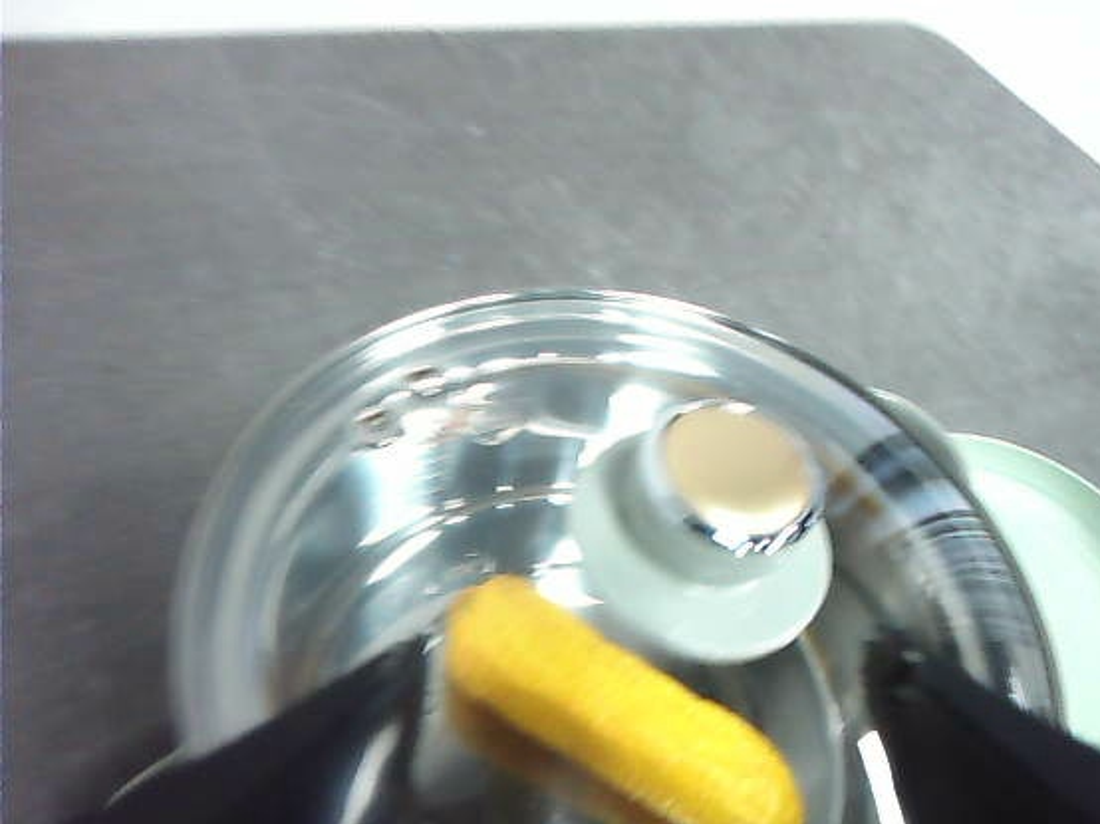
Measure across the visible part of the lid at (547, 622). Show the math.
True span ≈ 23.7 cm
Endpoints: (175, 622), (1035, 622)
Span in pixels = 1035 − 175 = 860 px
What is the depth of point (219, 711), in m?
0.203
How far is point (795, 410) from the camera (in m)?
0.325
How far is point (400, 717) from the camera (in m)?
0.119
